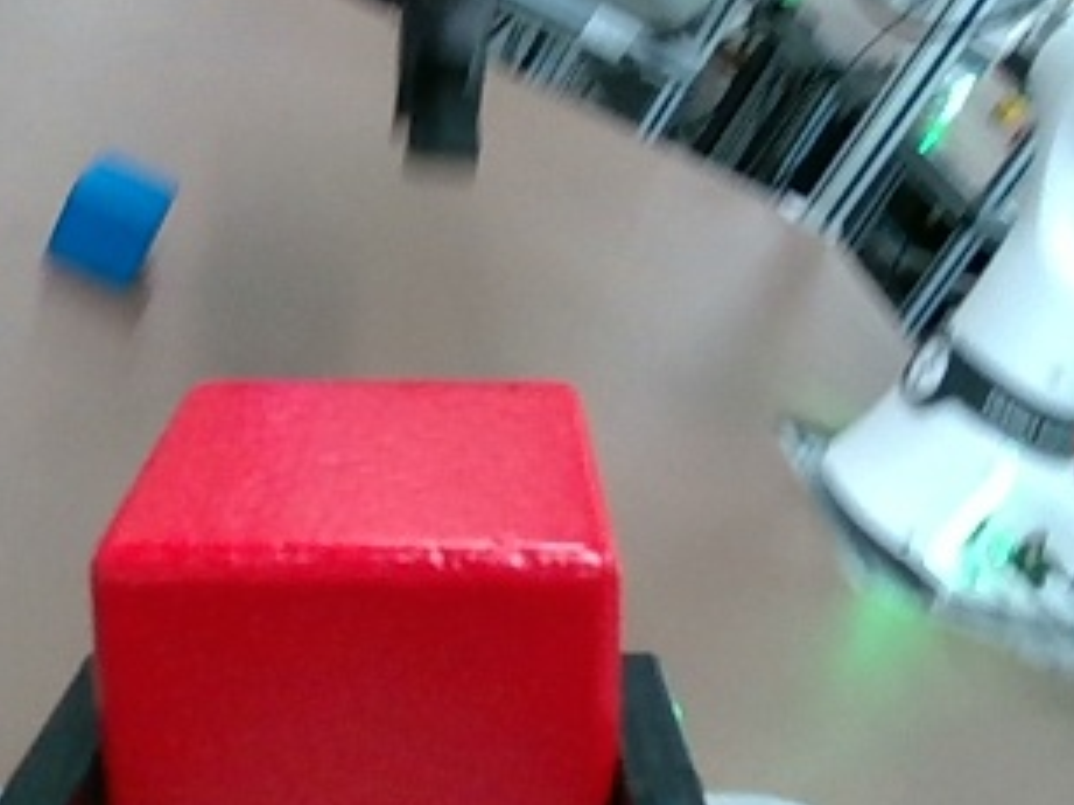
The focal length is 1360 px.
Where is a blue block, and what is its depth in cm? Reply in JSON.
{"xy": [120, 197], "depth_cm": 76.5}
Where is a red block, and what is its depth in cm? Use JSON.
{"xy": [355, 579], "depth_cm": 12.4}
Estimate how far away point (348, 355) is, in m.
0.838
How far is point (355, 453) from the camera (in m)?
0.148
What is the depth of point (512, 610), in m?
0.125
